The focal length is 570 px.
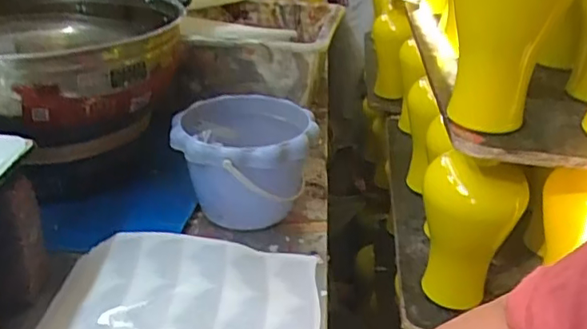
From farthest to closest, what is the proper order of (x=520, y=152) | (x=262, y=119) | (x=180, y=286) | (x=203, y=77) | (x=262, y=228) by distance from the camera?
(x=203, y=77) > (x=262, y=119) > (x=262, y=228) > (x=180, y=286) > (x=520, y=152)

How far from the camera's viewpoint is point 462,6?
1.597 ft

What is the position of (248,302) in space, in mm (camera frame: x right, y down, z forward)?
(-43, 130, 538)

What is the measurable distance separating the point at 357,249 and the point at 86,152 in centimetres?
76.3

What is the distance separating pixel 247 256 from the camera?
1.967 ft

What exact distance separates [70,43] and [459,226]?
21.08 inches

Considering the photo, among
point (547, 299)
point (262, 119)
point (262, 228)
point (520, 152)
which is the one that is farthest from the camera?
point (262, 119)

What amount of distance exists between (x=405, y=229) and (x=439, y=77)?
0.228 m

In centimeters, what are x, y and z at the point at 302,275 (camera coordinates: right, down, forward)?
(0.9, 11.2, 57.6)

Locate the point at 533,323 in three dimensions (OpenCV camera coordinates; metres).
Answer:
(0.132, 0.087, 0.313)

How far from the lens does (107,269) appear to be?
1.875 feet

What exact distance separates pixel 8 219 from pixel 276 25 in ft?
2.642

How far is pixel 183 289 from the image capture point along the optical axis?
544mm

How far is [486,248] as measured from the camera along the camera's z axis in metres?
0.592

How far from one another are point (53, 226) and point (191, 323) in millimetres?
220

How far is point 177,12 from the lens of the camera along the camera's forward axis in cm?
72.9

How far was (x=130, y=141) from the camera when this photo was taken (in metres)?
0.682

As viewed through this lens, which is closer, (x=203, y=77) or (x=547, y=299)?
(x=547, y=299)

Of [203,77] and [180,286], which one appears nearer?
[180,286]

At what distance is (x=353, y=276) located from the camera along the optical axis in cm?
126.6

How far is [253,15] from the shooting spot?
48.70 inches

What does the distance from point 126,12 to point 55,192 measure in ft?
1.019
